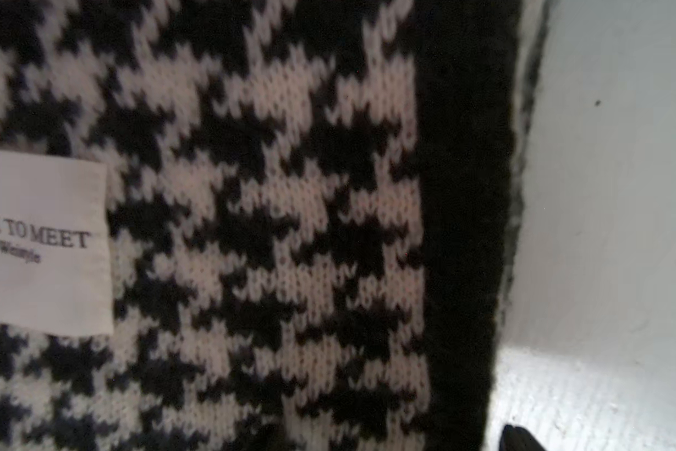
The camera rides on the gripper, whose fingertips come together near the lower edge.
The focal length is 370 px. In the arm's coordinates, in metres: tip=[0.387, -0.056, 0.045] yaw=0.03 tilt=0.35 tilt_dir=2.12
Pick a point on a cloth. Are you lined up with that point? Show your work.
Cloth: pixel (277, 64)
Spot straight below the gripper: (390, 448)
Gap right in the image ≈ -0.018 m
Gap up in the image ≈ 0.085 m
Image right, in the arm's axes = (cos(yaw), sin(yaw)) = (cos(0.03), sin(0.03)) = (1.000, 0.030)
Image up, in the arm's axes = (-sin(yaw), cos(yaw)) = (-0.030, 1.000)
Move = gap right × image right + gap up × image up = -0.018 × (1.000, 0.030) + 0.085 × (-0.030, 1.000) = (-0.021, 0.084) m
Goal = tip + move = (0.387, -0.056) + (-0.021, 0.084) = (0.366, 0.028) m
Length of the move = √((-0.021)² + 0.084²) = 0.087 m
Lined up (within 0.02 m)? 0.087 ≥ 0.02, so no
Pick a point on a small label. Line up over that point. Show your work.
Small label: pixel (21, 206)
Spot straight below the gripper: (390, 448)
Gap right in the image ≈ -0.088 m
Gap up in the image ≈ 0.058 m
Image right, in the arm's axes = (cos(yaw), sin(yaw)) = (cos(0.03), sin(0.03)) = (1.000, 0.030)
Image up, in the arm's axes = (-sin(yaw), cos(yaw)) = (-0.030, 1.000)
Move = gap right × image right + gap up × image up = -0.088 × (1.000, 0.030) + 0.058 × (-0.030, 1.000) = (-0.090, 0.055) m
Goal = tip + move = (0.387, -0.056) + (-0.090, 0.055) = (0.297, -0.001) m
Length of the move = √((-0.090)² + 0.055²) = 0.105 m
Lined up before the move (within 0.02 m)? 0.105 ≥ 0.02, so no
